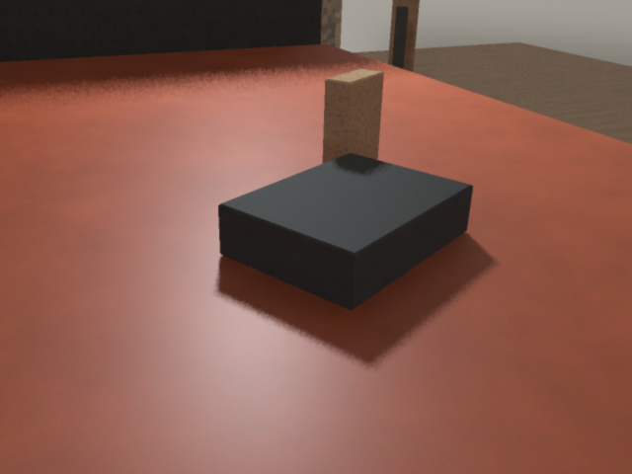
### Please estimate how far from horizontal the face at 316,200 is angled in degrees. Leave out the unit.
0

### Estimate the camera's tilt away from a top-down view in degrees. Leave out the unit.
65

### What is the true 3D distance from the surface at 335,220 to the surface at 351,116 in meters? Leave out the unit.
0.094

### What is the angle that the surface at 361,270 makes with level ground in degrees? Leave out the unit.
90

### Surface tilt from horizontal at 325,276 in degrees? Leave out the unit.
90

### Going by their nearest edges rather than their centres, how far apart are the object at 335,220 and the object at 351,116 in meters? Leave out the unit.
0.007

